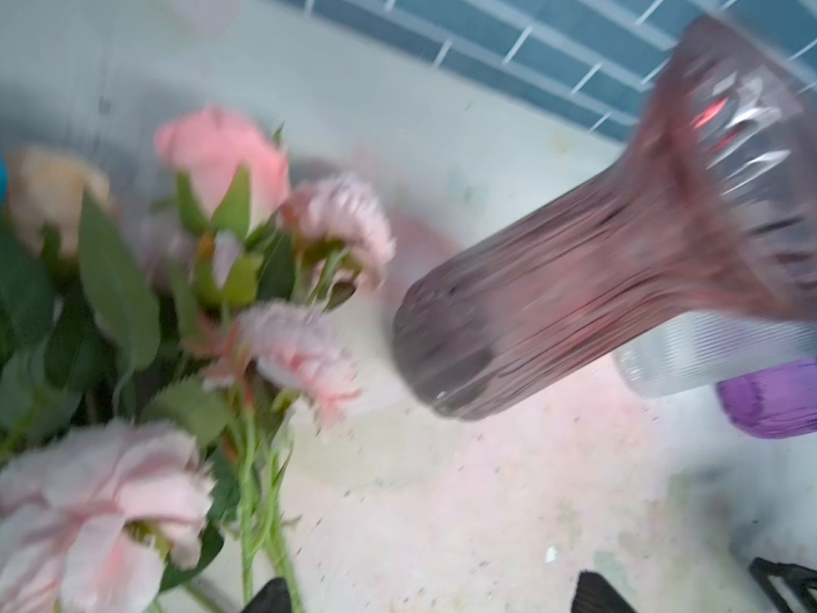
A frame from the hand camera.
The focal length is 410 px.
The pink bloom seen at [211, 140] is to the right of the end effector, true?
no

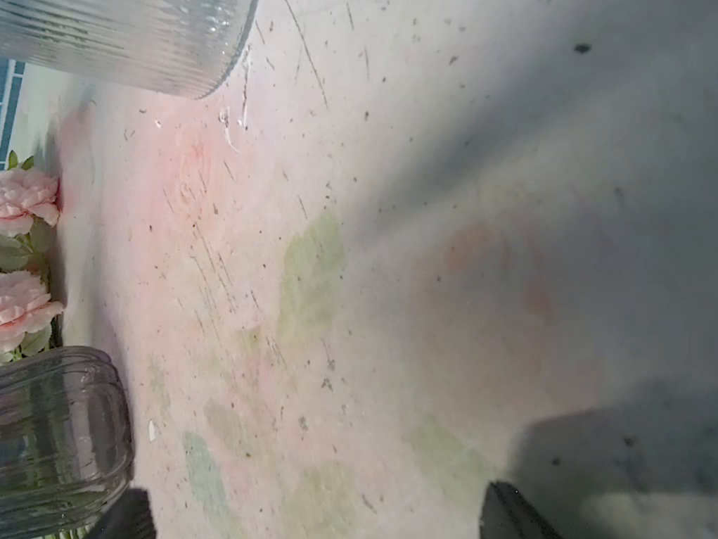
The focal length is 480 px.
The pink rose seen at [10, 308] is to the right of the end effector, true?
no

